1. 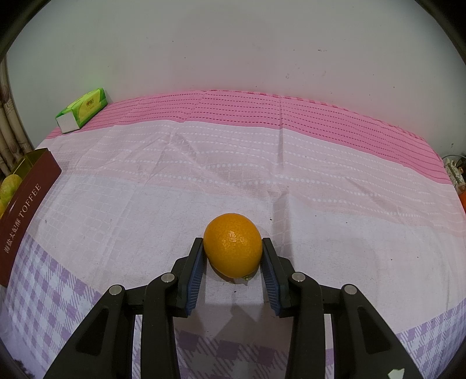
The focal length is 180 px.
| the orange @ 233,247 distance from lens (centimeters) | 10 |
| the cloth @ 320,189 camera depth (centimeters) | 16 |
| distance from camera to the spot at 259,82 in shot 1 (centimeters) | 30 |
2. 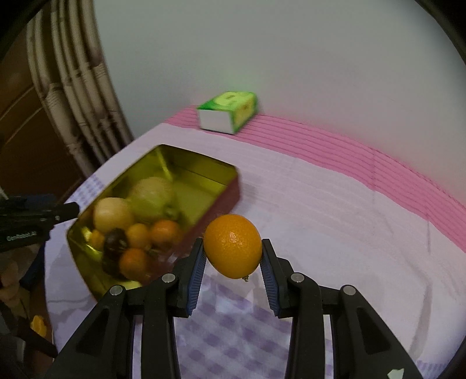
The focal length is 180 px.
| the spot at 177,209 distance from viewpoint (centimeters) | 23 |
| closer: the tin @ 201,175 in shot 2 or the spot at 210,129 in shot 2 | tin @ 201,175 in shot 2 |
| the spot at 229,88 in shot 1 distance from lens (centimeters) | 32 |
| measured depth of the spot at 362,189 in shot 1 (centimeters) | 16 |
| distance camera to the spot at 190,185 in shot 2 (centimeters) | 29 |
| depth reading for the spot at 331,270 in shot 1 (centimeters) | 11 |
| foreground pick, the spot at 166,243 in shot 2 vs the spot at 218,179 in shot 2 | spot at 166,243 in shot 2 |
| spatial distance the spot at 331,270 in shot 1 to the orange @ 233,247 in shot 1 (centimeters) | 8 |
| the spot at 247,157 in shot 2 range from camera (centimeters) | 32 |
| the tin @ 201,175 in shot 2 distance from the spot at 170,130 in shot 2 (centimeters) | 23 |
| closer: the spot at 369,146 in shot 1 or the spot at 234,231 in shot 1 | spot at 234,231 in shot 1 |
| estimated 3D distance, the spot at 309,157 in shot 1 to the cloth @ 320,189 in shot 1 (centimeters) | 5 |
